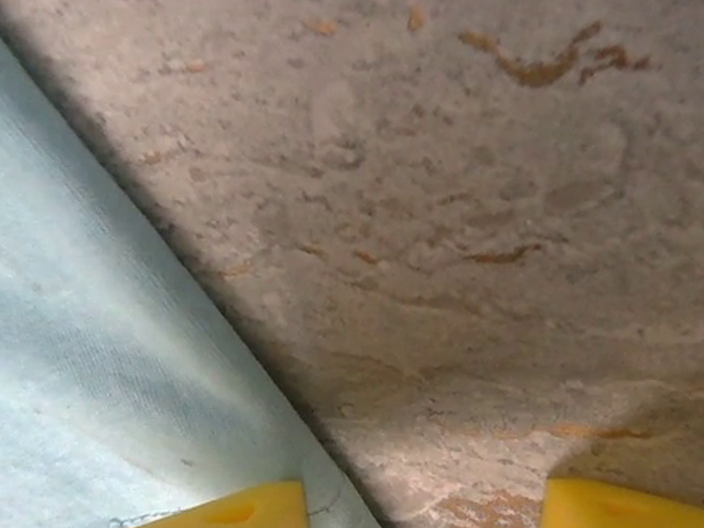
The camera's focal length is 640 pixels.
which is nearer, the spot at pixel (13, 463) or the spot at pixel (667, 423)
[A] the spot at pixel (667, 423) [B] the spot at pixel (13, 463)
[A] the spot at pixel (667, 423)
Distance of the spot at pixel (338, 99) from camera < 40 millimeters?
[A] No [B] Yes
[A] No
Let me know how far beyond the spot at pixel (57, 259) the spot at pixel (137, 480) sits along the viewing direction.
24 millimeters.
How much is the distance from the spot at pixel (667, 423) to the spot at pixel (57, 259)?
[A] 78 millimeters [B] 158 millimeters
[A] 78 millimeters
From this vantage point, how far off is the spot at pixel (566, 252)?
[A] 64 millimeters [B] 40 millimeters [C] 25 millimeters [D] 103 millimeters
[A] 64 millimeters
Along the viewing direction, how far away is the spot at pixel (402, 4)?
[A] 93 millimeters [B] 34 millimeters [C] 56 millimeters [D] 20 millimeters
[C] 56 millimeters
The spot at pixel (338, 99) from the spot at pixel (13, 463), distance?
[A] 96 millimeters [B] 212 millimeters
[A] 96 millimeters
